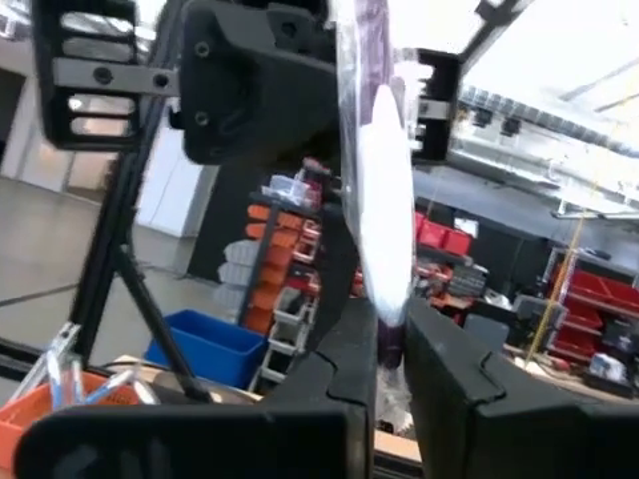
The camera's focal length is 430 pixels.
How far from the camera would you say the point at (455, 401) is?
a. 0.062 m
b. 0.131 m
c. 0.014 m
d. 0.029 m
a
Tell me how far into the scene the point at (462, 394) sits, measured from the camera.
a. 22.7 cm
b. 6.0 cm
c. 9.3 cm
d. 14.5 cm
b
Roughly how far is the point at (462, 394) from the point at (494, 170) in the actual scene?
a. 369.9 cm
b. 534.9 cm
b
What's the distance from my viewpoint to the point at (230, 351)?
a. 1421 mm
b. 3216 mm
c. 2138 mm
c
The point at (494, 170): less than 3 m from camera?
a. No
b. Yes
a
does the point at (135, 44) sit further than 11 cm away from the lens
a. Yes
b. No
a
